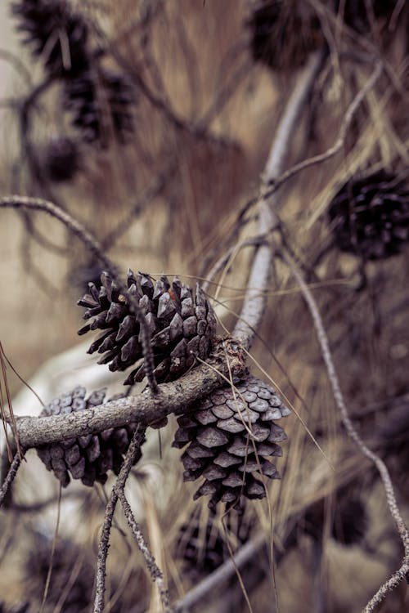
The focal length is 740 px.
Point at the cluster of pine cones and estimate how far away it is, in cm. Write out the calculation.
Pixel: (176, 347)
Opposite edges: (83, 298), (264, 494)
Size in the image = sqrt((264 - 83)**2 + (494 - 298)**2) = 267 px
Actual size ~ 13.1 cm
Depth = focal length * actual size / size in the image = 740 * 13.1 / 267 = 36.3 cm
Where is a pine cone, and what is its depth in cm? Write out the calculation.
Pixel: (162, 318)
Opposite edges: (83, 315), (214, 334)
Size in the image = sqrt((214 - 83)**2 + (334 - 315)**2) = 132 px
Actual size ~ 6.5 cm
Depth = focal length * actual size / size in the image = 740 * 6.5 / 132 = 36.4 cm
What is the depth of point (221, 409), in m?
0.361
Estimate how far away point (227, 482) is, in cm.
36.0
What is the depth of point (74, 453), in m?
0.373
